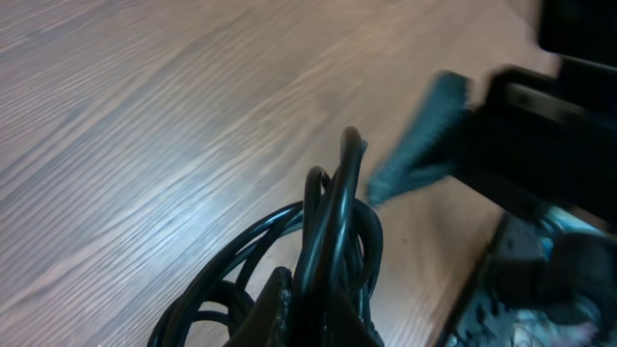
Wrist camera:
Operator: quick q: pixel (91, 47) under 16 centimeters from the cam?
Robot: no
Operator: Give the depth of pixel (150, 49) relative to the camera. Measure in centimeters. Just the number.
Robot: 38.3
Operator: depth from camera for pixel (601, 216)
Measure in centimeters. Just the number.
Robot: 14.5
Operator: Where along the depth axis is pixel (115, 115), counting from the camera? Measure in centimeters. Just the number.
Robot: 34.6
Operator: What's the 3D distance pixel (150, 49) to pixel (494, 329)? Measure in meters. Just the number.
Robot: 0.547
